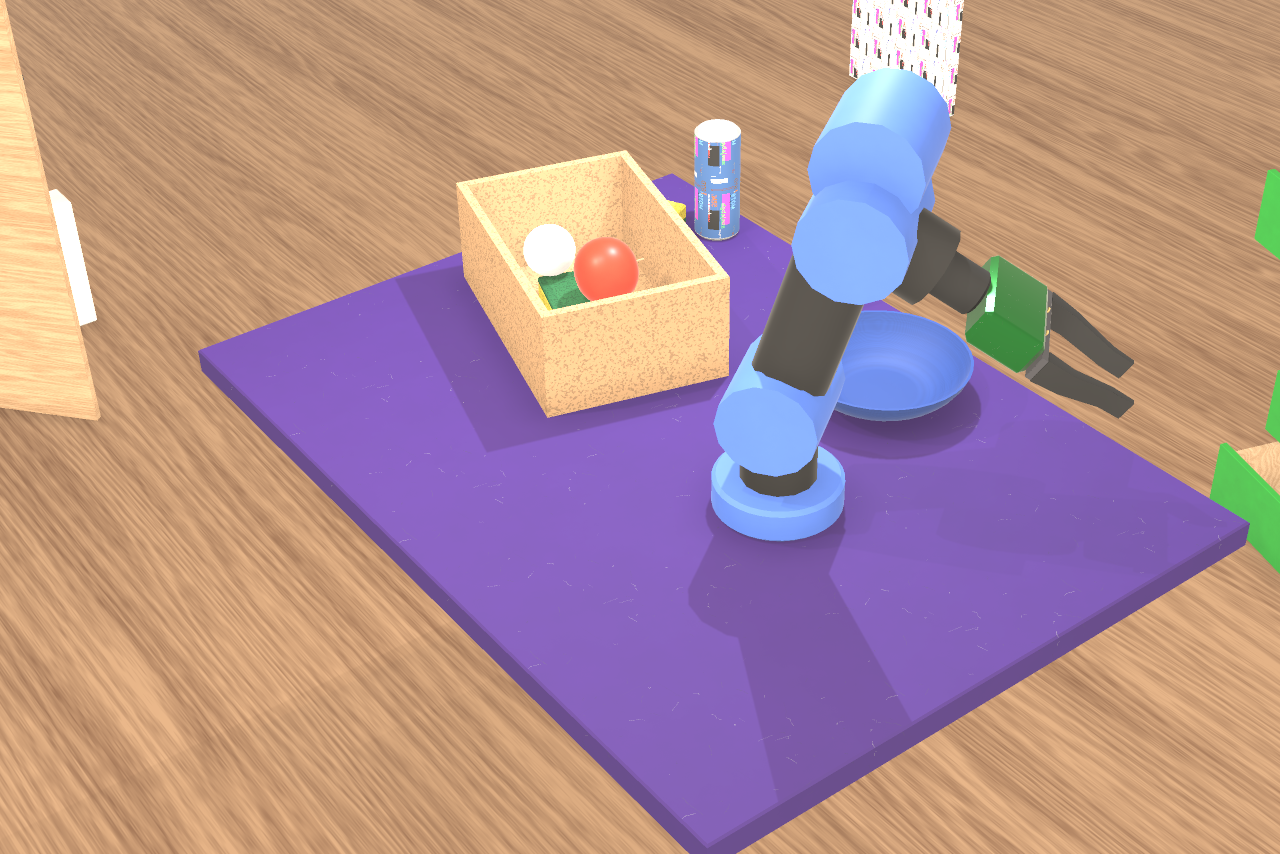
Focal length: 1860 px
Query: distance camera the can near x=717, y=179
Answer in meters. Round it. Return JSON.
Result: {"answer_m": 2.1}
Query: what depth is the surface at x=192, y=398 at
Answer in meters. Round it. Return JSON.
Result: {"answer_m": 3.5}
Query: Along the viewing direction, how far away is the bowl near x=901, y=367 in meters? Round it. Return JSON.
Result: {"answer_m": 1.9}
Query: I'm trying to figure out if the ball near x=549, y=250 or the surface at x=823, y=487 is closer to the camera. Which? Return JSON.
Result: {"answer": "surface at x=823, y=487"}
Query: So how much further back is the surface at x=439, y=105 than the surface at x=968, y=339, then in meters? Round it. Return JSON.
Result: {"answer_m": 2.9}
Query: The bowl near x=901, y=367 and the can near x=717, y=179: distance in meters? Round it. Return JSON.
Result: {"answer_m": 0.3}
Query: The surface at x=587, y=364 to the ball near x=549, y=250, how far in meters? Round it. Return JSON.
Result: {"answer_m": 0.2}
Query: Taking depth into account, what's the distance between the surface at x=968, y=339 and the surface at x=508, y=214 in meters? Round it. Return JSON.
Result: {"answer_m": 0.7}
